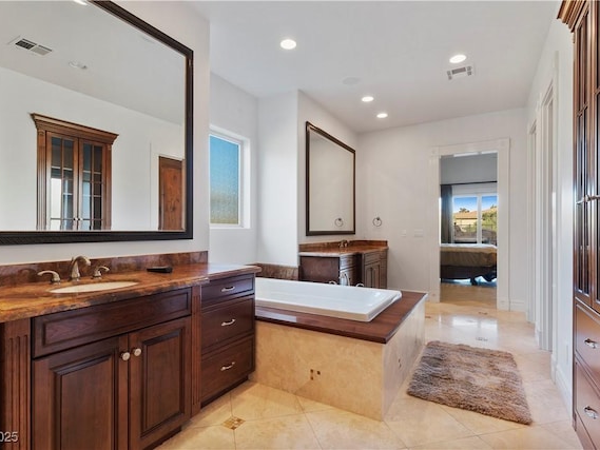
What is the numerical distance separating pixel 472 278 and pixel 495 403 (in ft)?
16.2

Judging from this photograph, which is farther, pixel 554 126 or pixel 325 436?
pixel 554 126

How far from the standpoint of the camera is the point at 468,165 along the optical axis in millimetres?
8355

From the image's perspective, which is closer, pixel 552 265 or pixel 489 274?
pixel 552 265

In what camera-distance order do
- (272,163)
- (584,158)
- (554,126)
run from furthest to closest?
(272,163)
(554,126)
(584,158)

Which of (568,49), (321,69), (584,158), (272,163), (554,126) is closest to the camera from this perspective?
(584,158)

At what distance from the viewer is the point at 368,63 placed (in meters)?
3.25

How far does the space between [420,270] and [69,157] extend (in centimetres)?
470

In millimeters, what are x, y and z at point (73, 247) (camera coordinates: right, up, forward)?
(-1232, -119, 1756)

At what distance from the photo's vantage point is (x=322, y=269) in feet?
12.3

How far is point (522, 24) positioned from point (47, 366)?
3.72m

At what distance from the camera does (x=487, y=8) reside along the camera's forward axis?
2.44 m

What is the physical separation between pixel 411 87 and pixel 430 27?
1.17 m

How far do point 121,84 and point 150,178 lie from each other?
610 mm

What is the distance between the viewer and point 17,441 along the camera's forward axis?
1100mm

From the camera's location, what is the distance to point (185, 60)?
2410 millimetres

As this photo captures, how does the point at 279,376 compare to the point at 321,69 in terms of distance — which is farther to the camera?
the point at 321,69

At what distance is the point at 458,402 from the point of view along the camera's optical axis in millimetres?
2087

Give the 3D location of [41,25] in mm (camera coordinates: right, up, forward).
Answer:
(-1346, 1039, 1681)

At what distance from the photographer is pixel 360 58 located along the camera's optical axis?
10.4ft

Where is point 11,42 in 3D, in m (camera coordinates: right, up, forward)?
(-1.41, 0.89, 1.57)

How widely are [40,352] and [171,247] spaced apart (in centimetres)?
119

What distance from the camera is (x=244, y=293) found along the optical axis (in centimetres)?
223
